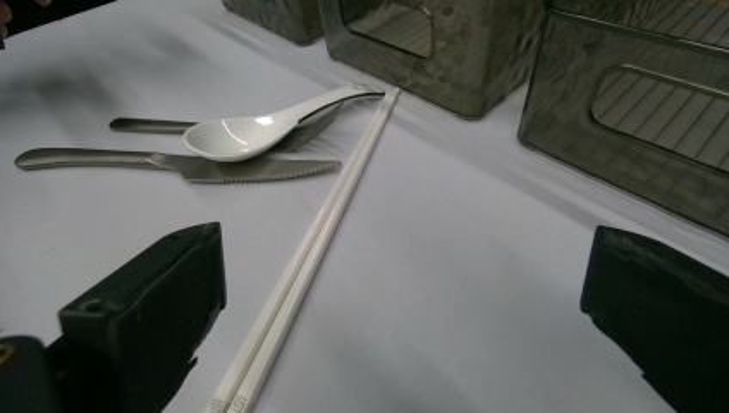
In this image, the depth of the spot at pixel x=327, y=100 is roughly 9.7 inches.
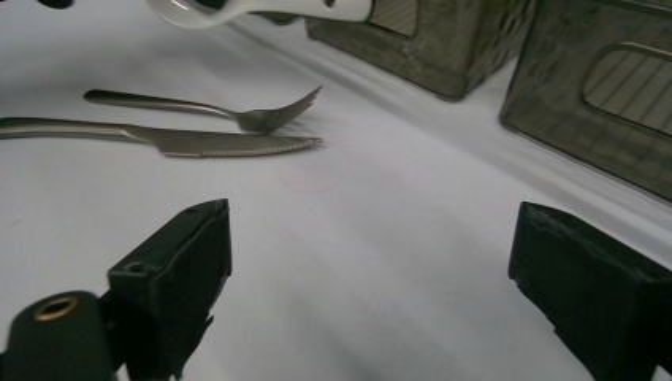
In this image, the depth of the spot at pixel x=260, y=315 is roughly 5.5 inches.
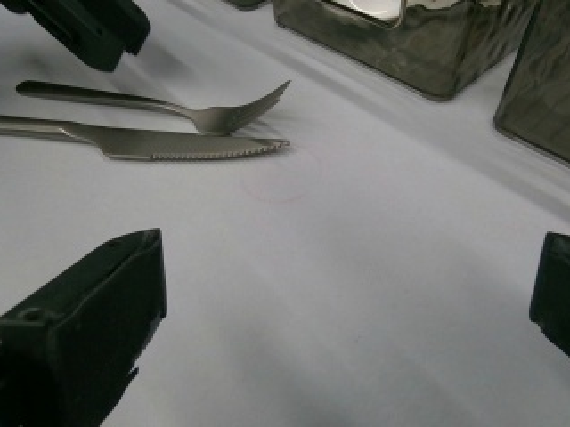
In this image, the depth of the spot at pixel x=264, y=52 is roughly 10.3 inches.
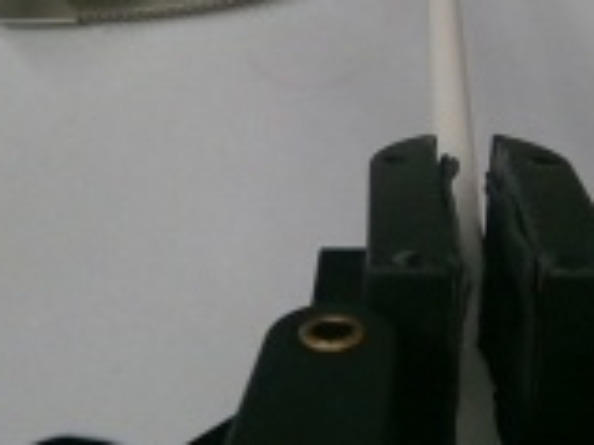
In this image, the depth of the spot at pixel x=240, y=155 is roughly 7.9 inches.
